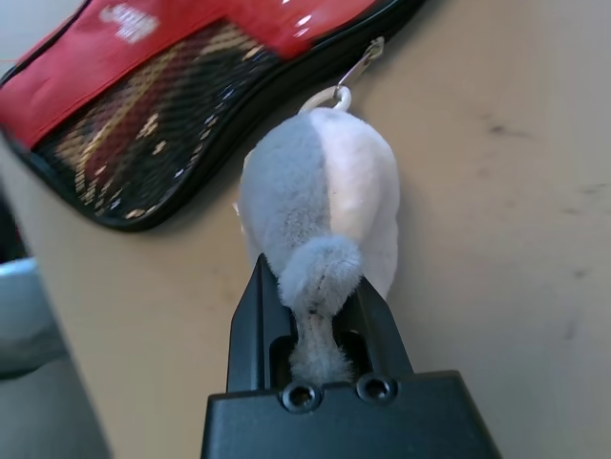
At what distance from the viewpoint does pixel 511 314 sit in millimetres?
164

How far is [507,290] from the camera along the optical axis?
166 mm

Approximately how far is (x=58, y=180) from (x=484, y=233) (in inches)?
8.31

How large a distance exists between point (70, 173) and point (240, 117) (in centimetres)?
9.3

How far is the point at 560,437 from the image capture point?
0.515 ft

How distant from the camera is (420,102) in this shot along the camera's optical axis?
0.593 feet

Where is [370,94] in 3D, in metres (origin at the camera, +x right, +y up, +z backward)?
(0.035, 0.066, -0.185)

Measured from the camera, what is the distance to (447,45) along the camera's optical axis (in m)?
0.180

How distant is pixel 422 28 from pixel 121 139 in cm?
15.9

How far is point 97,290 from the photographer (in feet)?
0.659

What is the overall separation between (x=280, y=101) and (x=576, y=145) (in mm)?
138

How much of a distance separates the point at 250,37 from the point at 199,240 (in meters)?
0.105

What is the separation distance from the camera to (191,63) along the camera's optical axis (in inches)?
7.40

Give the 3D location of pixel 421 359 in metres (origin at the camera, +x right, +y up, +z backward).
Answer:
(0.055, -0.058, -0.169)

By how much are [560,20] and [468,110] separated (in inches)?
2.23

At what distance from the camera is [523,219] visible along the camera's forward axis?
16.7cm

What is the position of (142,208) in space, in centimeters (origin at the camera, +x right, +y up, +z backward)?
(-7.7, 1.0, -18.4)

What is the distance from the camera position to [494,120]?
0.570 ft
